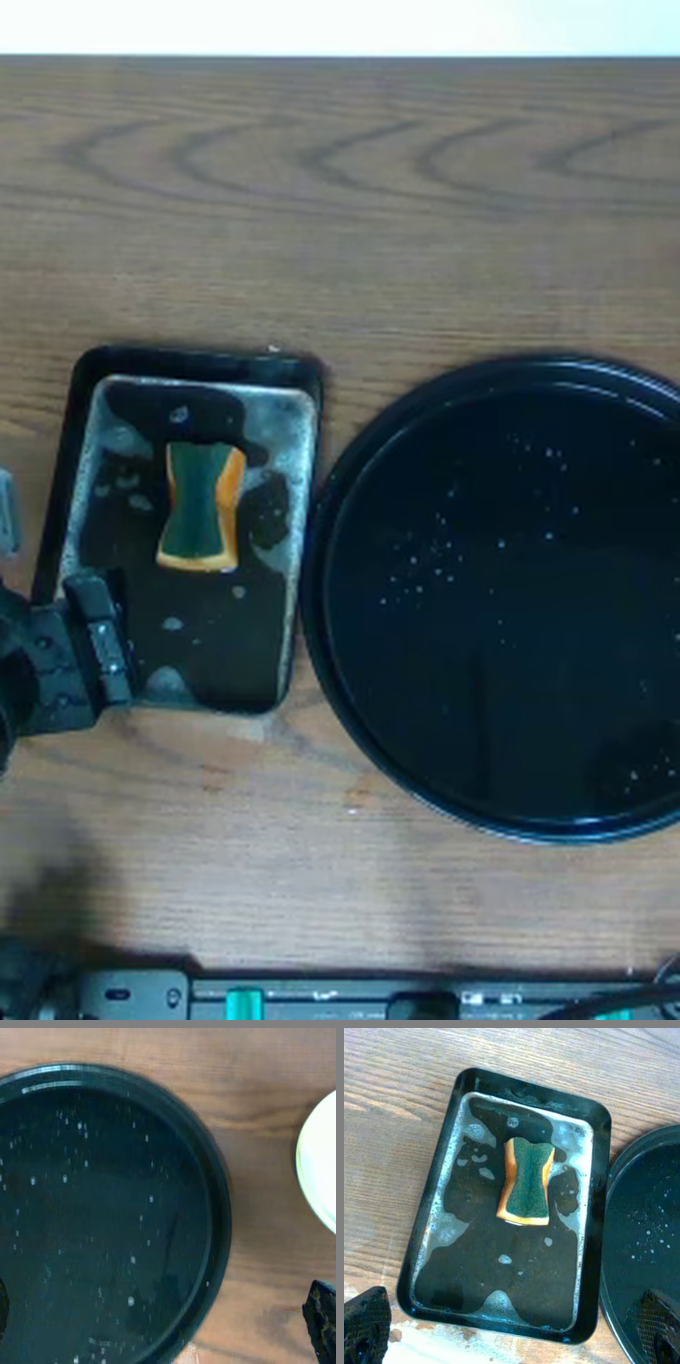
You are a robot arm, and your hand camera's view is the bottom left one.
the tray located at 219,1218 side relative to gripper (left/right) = right
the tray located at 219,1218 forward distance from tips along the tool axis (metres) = 0.19
